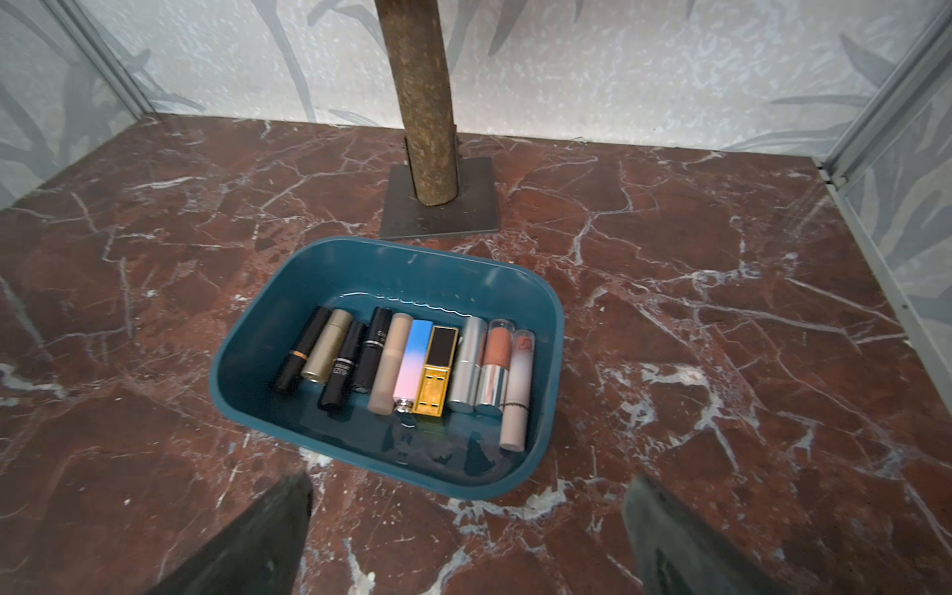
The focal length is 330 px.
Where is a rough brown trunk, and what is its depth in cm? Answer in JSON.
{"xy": [404, 52], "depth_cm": 29.5}
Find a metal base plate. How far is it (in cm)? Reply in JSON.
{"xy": [471, 213], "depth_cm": 41.2}
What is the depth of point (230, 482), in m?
0.259
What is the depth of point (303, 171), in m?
0.498
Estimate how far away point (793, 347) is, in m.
0.288
